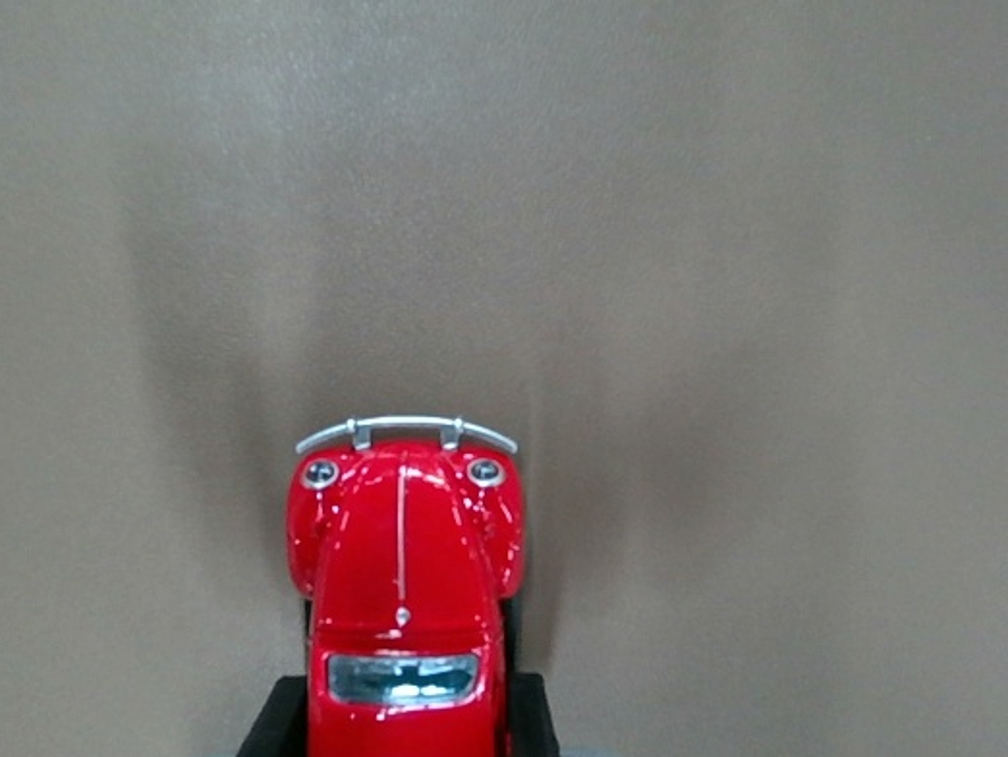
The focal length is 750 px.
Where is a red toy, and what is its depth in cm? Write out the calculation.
Position in the image: (406, 516)
Edges: (309, 652), (506, 652)
Span in pixels = 506 − 309 = 197 px
True span ≈ 3.4 cm
Distance from the camera = focal length × true span / span in pixels = 750 × 3.4 / 197 = 12.9 cm
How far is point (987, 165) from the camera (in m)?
0.147
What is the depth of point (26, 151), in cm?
14.4
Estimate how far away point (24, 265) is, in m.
0.147
